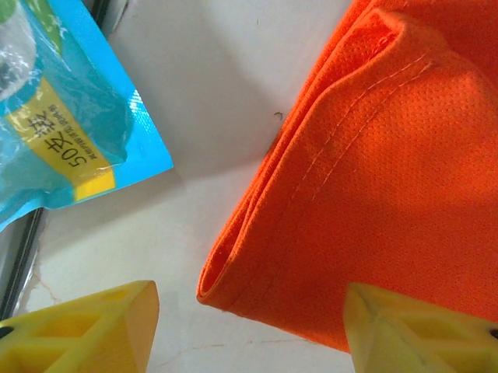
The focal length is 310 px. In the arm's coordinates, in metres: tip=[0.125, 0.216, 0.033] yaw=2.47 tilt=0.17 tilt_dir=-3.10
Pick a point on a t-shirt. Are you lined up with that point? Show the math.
T-shirt: at (389, 172)
Where the gripper would land: (251, 293)
Gap right in the image ≈ 0.043 m
Gap up in the image ≈ 0.036 m
Image right, in the arm's axes = (cos(yaw), sin(yaw)) = (cos(2.47), sin(2.47)) = (-0.783, 0.622)
Image up, in the arm's axes = (-sin(yaw), cos(yaw)) = (-0.622, -0.783)
Move = gap right × image right + gap up × image up = 0.043 × (-0.783, 0.622) + 0.036 × (-0.622, -0.783) = (-0.056, -0.001) m
Target = tip + move = (0.125, 0.216) + (-0.056, -0.001) = (0.069, 0.215) m
Distance to move = √((-0.056)² + (-0.001)²) = 0.056 m
Lined up (within 0.02 m)? 0.056 ≥ 0.02, so no
